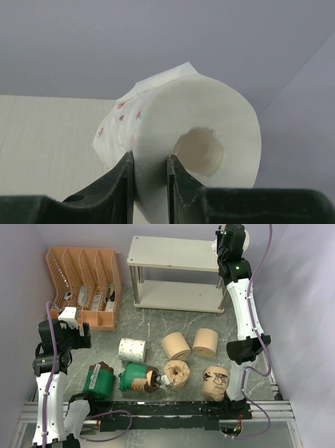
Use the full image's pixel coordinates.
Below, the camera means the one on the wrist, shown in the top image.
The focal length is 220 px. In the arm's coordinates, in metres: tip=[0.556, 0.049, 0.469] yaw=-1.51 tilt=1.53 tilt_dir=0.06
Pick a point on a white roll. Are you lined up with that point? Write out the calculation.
White roll: at (213, 111)
Going straight down, the gripper lands at: (157, 156)
Gap right in the picture ≈ 0.036 m
Gap up in the picture ≈ 0.028 m
Picture right, in the arm's axes = (cos(yaw), sin(yaw)) = (cos(-1.51), sin(-1.51)) = (0.061, -0.998)
Picture up, in the arm's axes = (-sin(yaw), cos(yaw)) = (0.998, 0.061)
Move = gap right × picture right + gap up × picture up = 0.036 × (0.061, -0.998) + 0.028 × (0.998, 0.061) = (0.030, -0.034) m
New position = tip + move = (0.556, 0.049) + (0.030, -0.034) = (0.586, 0.015) m
Length of the move = √(0.030² + (-0.034)²) = 0.045 m
Lined up (within 0.02 m)? 0.045 ≥ 0.02, so no
